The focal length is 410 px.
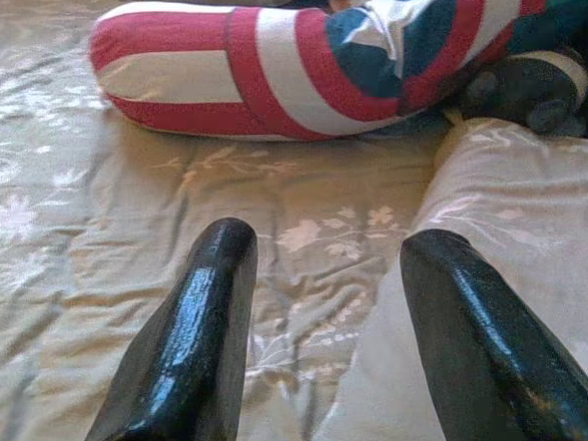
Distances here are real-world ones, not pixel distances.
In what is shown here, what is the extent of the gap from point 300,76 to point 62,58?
0.61m

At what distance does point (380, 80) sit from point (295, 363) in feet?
1.42

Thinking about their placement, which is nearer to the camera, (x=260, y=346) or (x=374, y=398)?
(x=374, y=398)

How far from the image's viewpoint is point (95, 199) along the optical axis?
60.8 cm

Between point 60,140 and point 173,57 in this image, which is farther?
point 60,140

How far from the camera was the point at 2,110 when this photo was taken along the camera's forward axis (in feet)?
2.44

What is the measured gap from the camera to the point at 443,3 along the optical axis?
60.9 cm

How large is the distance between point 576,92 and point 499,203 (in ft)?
0.92

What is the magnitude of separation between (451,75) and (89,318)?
2.093ft

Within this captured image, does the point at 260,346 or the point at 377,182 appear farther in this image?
the point at 377,182

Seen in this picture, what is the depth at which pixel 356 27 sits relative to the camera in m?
0.62

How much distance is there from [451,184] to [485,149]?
0.290 ft

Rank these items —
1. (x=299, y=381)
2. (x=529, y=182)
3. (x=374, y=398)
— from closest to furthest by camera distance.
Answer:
1. (x=374, y=398)
2. (x=299, y=381)
3. (x=529, y=182)

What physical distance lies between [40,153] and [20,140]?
0.187 ft

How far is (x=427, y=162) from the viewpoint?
2.275 ft

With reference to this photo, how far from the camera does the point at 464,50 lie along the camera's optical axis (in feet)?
2.07

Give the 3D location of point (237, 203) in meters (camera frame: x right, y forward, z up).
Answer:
(-0.088, 0.624, 0.027)

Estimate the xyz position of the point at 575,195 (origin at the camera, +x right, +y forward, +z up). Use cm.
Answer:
(36.8, 50.9, 3.3)

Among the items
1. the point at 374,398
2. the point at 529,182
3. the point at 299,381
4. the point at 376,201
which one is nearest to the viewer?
the point at 374,398

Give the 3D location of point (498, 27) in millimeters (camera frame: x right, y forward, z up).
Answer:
(324, 621, 306)

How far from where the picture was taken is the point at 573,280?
16.22 inches

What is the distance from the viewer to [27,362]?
0.43m

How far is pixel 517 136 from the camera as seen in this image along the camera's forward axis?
59.7 centimetres
